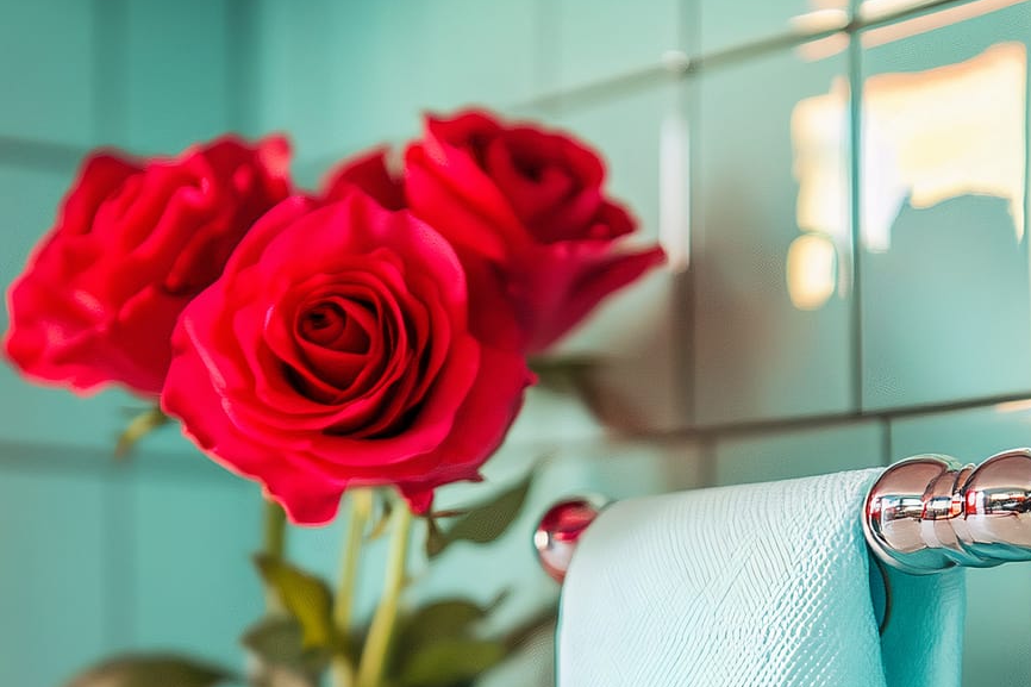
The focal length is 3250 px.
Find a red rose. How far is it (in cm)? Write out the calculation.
Position in the image: (343, 357)
Endpoints: (175, 339), (529, 379)
Apparent size = √((529 − 175)² + (379 − 339)²) = 356 px
True size ≈ 11.1 cm
Depth = focal length × true size ÷ apparent size = 3250 × 11.1 ÷ 356 = 101.3 cm
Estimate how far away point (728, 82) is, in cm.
110.8
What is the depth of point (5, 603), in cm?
124.3
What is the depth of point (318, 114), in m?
1.286
